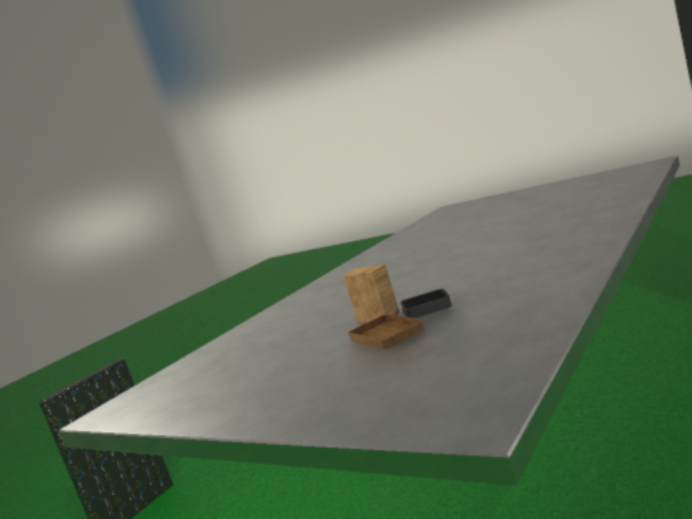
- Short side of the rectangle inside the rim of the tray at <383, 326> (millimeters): 70
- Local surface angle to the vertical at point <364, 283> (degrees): 0
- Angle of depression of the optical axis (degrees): 10
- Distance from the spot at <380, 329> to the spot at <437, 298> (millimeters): 122
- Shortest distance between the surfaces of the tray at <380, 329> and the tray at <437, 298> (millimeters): 18
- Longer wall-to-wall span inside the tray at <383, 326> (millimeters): 99
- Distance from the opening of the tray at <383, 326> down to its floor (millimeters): 12
